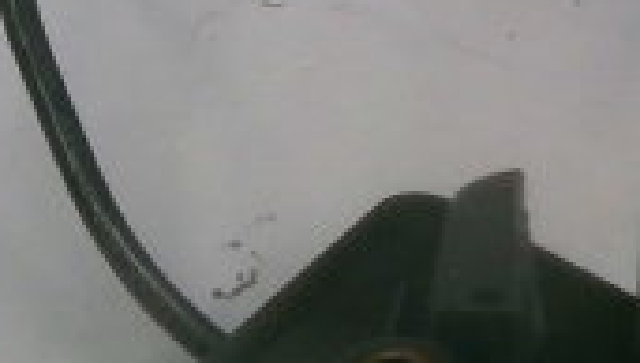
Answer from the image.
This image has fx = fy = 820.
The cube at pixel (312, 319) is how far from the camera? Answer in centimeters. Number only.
11.9
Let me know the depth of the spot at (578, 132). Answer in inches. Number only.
10.2
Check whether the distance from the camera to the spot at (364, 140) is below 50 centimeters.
yes
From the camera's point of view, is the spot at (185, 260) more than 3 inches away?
yes
